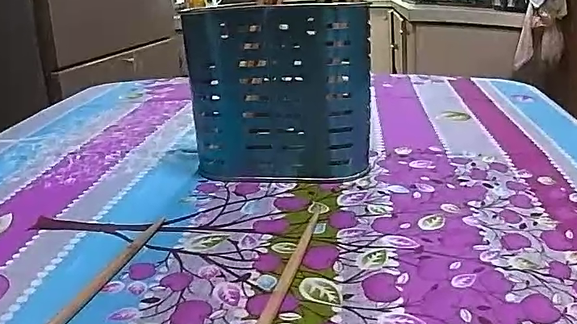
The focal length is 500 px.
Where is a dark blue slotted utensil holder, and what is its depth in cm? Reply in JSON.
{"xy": [279, 75], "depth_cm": 35.8}
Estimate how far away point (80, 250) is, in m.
0.33
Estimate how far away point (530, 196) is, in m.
0.33
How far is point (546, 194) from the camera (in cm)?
32.8
